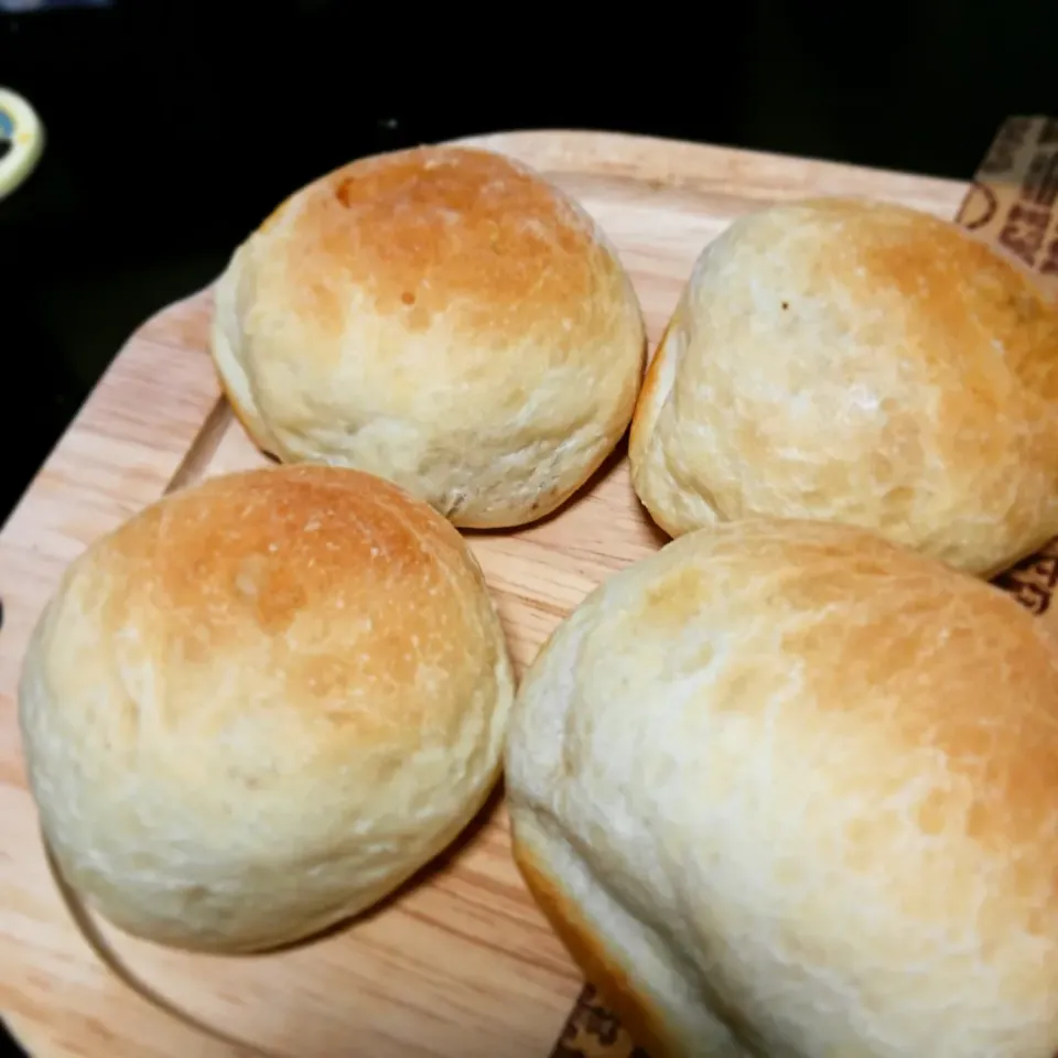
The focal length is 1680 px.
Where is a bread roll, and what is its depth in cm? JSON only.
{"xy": [263, 705], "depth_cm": 25.7}
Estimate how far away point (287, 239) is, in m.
0.309
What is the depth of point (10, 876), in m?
0.288
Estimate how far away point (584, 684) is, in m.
0.260
